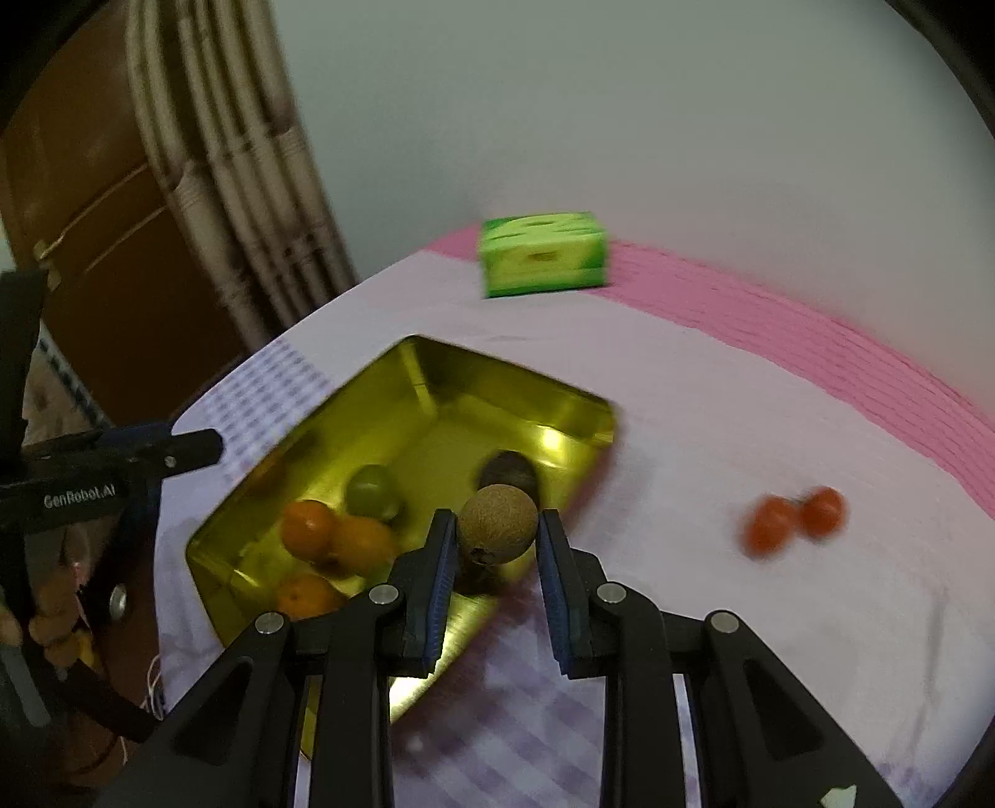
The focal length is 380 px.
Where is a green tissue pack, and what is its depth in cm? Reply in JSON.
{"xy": [551, 250], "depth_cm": 35.3}
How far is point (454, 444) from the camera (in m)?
0.263
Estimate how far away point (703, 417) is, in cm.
24.3
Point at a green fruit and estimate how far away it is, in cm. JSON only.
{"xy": [371, 489], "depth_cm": 21.1}
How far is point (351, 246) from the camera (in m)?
1.023
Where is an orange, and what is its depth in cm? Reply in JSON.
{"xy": [309, 526], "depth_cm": 19.8}
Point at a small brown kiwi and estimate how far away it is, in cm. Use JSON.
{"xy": [499, 520], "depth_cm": 11.0}
